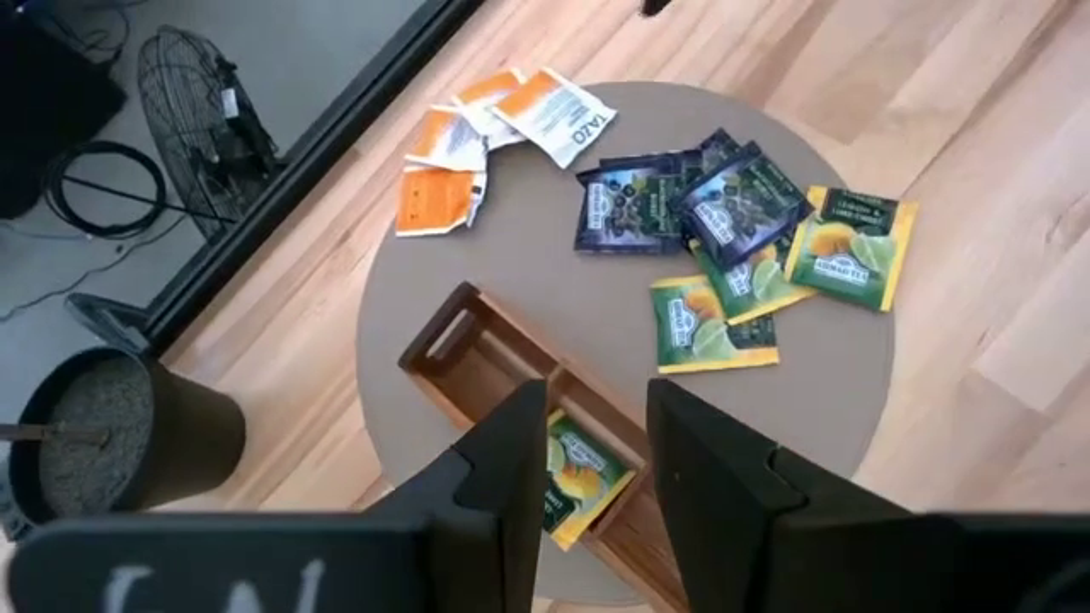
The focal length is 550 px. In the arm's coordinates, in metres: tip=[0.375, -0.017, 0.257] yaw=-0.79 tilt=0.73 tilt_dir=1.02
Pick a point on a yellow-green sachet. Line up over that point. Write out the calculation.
Yellow-green sachet: at (579, 477)
Spot straight below the gripper: (655, 482)
Gap right in the picture ≈ -0.042 m
Gap up in the picture ≈ 0.002 m
Picture right, in the arm's axes = (cos(yaw), sin(yaw)) = (cos(-0.79), sin(-0.79)) = (0.704, -0.710)
Picture up, in the arm's axes = (-sin(yaw), cos(yaw)) = (0.710, 0.704)
Move = gap right × picture right + gap up × picture up = -0.042 × (0.704, -0.710) + 0.002 × (0.710, 0.704) = (-0.028, 0.031) m
Goal = tip + move = (0.375, -0.017) + (-0.028, 0.031) = (0.347, 0.014) m
Length of the move = √((-0.028)² + 0.031²) = 0.042 m
Already lined up (within 0.02 m)? 0.042 ≥ 0.02, so no
